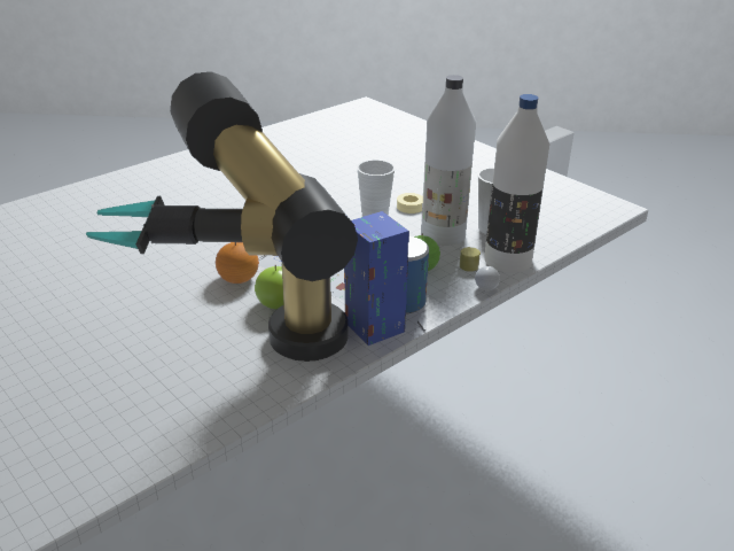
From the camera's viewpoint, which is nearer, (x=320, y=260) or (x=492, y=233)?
(x=320, y=260)

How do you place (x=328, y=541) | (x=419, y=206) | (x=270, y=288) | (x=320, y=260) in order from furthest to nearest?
(x=328, y=541) > (x=419, y=206) > (x=270, y=288) > (x=320, y=260)

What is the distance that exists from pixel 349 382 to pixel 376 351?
0.07 meters

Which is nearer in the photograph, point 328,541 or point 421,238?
point 421,238

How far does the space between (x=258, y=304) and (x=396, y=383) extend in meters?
1.18

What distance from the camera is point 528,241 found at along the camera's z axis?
4.476 feet

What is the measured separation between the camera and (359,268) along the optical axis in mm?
1156

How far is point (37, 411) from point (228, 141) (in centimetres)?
47.6

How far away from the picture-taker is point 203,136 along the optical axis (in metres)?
0.93

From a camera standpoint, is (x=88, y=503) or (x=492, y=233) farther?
(x=492, y=233)

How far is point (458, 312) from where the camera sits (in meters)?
1.28

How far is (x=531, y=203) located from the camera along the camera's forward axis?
1322 mm

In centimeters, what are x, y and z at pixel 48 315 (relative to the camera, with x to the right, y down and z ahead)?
(-52.1, 6.5, 126.7)

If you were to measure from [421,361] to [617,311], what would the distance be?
30.39 inches

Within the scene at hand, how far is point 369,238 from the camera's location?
43.97 inches

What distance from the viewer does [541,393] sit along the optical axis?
7.816 ft

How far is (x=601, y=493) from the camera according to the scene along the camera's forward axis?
2.05m

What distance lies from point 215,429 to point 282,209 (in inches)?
13.33

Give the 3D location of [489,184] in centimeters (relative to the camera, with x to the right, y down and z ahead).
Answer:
(22.8, -17.0, 144.2)

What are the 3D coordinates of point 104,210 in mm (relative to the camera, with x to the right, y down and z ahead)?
(-338, -84, 997)

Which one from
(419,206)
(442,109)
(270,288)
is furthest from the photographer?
(419,206)

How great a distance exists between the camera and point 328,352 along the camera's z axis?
3.844 ft

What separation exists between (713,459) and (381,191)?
4.385 ft
